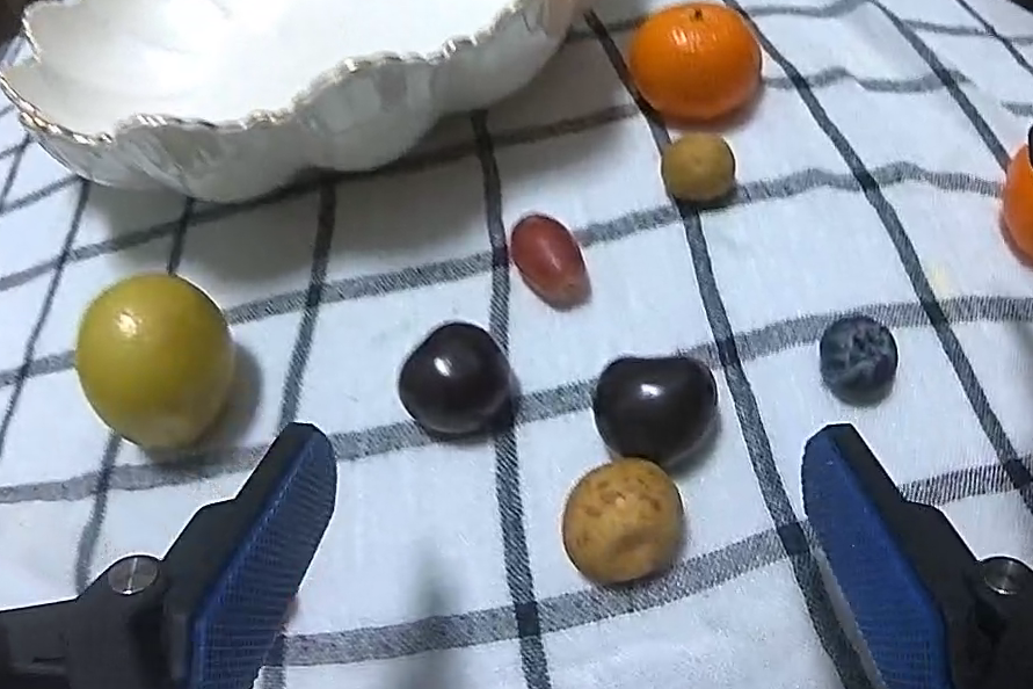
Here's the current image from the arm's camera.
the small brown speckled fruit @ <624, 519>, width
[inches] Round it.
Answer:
1 in.
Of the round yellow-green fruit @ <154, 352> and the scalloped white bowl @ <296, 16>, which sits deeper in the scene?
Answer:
The scalloped white bowl.
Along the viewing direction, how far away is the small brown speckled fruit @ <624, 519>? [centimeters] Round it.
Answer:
14 cm.
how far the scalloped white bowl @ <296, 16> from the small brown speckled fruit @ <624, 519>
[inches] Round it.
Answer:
11 in.
